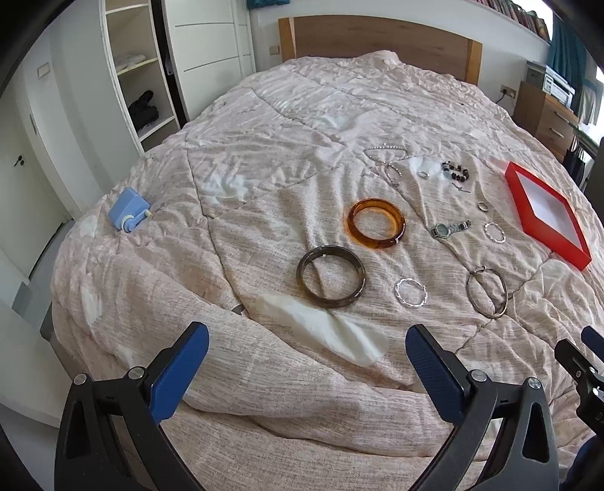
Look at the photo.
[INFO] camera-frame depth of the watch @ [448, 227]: 27.5 cm.
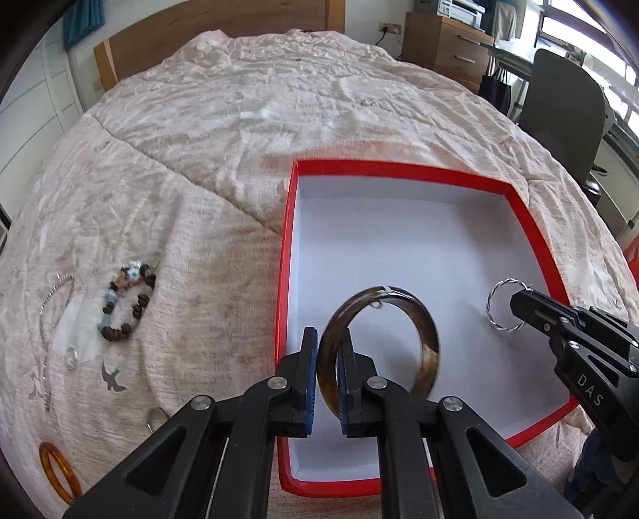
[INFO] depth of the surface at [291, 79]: 42.3 cm.
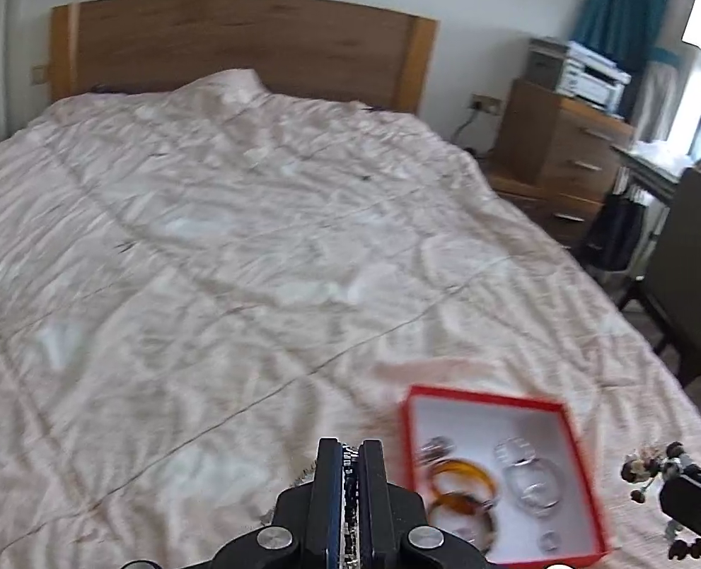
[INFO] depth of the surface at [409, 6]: 155.5 cm.
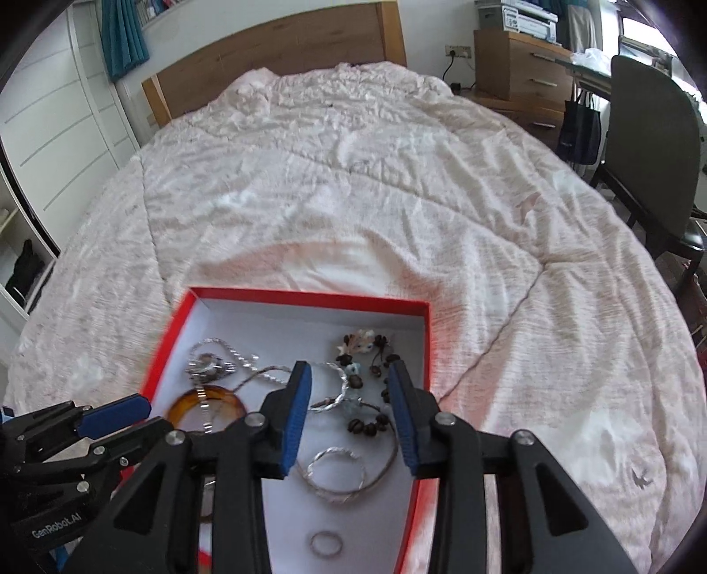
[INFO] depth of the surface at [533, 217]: 23.5 cm.
